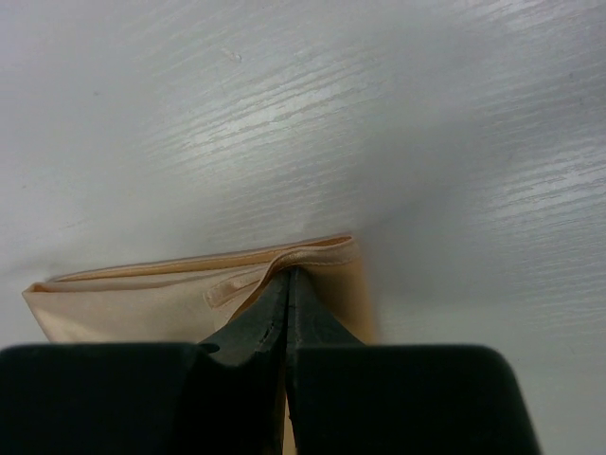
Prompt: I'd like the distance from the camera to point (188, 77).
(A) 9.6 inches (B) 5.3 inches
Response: B

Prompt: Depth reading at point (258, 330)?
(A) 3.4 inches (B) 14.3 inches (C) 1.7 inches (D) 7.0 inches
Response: A

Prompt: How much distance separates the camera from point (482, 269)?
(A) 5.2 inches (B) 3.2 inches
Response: A

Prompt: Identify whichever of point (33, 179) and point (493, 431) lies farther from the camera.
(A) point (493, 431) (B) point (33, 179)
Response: B

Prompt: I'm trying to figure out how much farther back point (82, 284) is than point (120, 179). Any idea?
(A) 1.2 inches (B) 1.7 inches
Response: A

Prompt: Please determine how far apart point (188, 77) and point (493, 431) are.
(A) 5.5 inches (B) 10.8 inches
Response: A

